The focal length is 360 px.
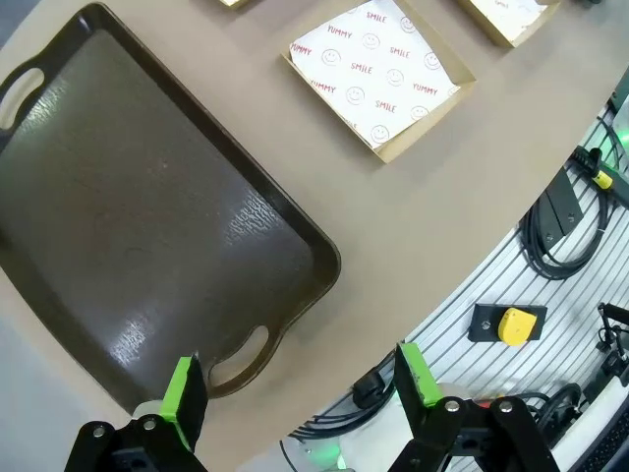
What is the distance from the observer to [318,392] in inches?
14.15

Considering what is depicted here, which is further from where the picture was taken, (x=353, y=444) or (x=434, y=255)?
(x=353, y=444)

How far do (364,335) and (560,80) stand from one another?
1.299 feet

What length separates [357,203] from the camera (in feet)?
1.10

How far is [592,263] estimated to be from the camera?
523mm

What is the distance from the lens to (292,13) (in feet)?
1.00

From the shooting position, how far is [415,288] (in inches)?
13.84

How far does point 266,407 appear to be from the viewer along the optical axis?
0.36 m

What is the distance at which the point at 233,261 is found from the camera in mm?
332

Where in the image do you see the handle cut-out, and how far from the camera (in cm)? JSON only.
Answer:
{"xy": [241, 359], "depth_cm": 34.3}

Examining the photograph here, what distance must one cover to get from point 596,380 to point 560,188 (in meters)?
0.44

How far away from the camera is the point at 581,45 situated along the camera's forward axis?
1.073 feet

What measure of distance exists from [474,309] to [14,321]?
65.3cm

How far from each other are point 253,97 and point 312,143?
0.07 metres

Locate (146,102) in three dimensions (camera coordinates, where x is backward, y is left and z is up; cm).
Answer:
(-30.4, 15.7, 13.6)

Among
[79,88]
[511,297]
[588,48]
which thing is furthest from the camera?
[511,297]

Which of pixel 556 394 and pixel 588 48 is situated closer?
pixel 588 48

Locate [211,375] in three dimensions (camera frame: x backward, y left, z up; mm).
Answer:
(-345, 101, -138)
